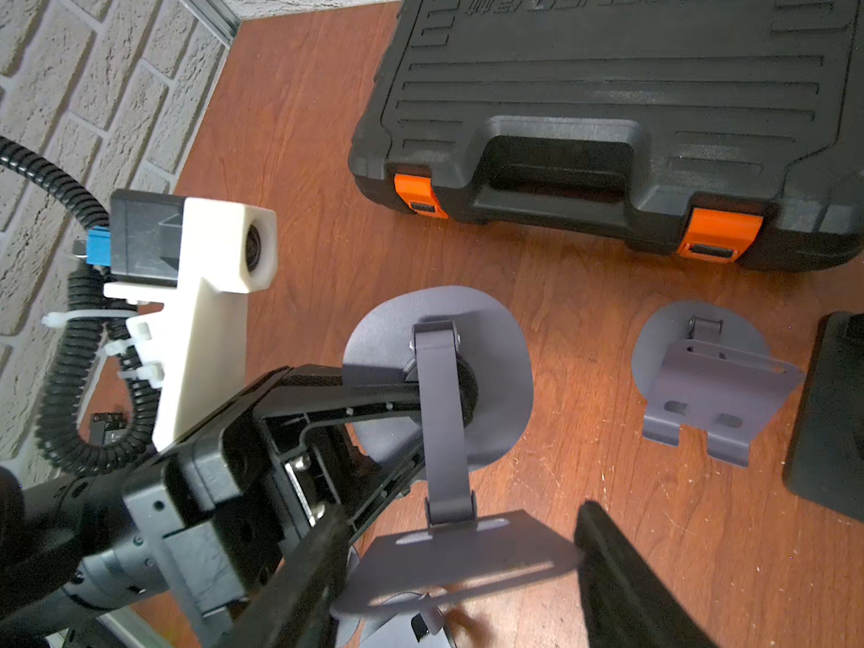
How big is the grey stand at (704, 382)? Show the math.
Actual size: about 10.4 cm
Opposite edges: (665, 443), (744, 320)
Size in pixels = sqrt((744 - 665)^2 + (443 - 320)^2) = 146 px
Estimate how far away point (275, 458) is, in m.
0.145
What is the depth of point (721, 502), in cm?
24.8
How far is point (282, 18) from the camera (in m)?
0.537
